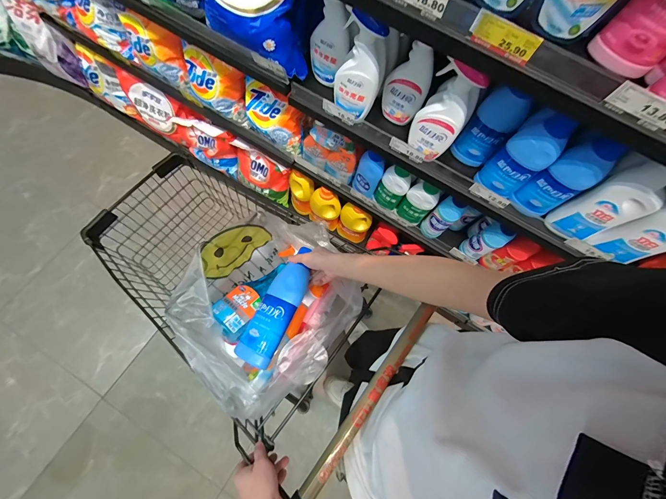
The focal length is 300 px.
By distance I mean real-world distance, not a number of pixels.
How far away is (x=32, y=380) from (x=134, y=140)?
3.892 feet

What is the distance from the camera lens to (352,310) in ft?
1.892

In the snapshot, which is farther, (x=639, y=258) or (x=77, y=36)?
(x=77, y=36)

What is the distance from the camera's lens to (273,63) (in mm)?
704

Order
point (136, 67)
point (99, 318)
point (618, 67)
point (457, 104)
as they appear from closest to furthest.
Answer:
point (618, 67)
point (457, 104)
point (136, 67)
point (99, 318)

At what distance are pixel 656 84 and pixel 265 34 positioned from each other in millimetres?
677

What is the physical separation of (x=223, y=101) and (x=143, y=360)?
1096 millimetres

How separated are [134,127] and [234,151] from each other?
79.4 cm

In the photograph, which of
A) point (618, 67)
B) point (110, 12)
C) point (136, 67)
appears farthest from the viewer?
point (136, 67)

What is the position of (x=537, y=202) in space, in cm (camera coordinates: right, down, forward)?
(44.8, -10.2, 65.1)

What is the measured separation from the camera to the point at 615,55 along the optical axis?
42.3 centimetres

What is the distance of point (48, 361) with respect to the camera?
1240mm

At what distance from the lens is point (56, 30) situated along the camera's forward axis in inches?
49.67

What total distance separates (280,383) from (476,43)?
64.3 centimetres

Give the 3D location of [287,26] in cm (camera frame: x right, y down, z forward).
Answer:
(-10.0, -48.8, 65.0)

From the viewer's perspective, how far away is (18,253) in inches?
55.40

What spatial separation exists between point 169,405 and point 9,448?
21.86 inches

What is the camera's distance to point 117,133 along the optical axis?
5.185 ft

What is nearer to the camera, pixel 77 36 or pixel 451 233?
pixel 451 233

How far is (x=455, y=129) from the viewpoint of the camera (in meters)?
0.623

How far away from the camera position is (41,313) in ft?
4.391

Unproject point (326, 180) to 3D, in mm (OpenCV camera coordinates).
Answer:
(-23, -243, 1045)

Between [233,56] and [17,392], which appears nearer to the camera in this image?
[233,56]
